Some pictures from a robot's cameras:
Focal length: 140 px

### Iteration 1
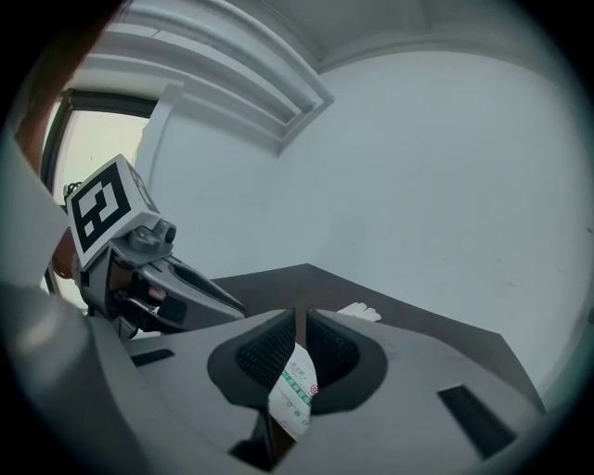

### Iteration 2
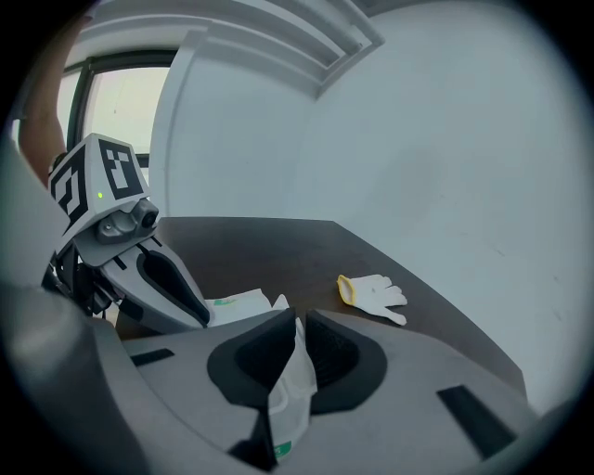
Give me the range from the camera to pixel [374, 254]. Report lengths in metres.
0.545

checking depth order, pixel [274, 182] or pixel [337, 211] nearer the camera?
pixel [337, 211]

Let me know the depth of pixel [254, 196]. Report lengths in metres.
1.054

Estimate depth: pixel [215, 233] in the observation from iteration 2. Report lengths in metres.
0.390

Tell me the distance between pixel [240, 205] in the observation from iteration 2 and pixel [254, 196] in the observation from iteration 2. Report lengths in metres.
0.131

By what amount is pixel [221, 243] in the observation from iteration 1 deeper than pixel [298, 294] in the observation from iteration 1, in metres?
0.493

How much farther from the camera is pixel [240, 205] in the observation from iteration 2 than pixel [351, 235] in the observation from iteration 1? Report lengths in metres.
0.241

